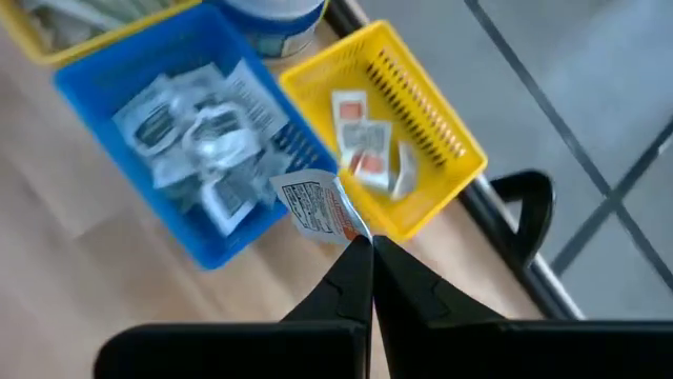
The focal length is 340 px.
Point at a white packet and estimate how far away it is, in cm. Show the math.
Position in the image: (407, 178)
Edge pixels: (402, 198), (410, 145)
Size in the image = √((410 − 402)² + (198 − 145)²) = 54 px
Physical size ≈ 5.1 cm
Depth = focal length × physical size ÷ size in the image = 340 × 5.1 ÷ 54 = 32.1 cm
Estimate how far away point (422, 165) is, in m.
0.325
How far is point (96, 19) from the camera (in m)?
0.228
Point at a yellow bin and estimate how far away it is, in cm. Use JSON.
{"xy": [368, 63], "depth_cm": 31.6}
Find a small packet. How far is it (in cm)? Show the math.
Position in the image: (227, 208)
Edge pixels: (204, 183), (241, 221)
Size in the image = √((241 − 204)² + (221 − 183)²) = 53 px
Physical size ≈ 3.9 cm
Depth = focal length × physical size ÷ size in the image = 340 × 3.9 ÷ 53 = 25.0 cm
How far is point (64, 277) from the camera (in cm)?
22.9
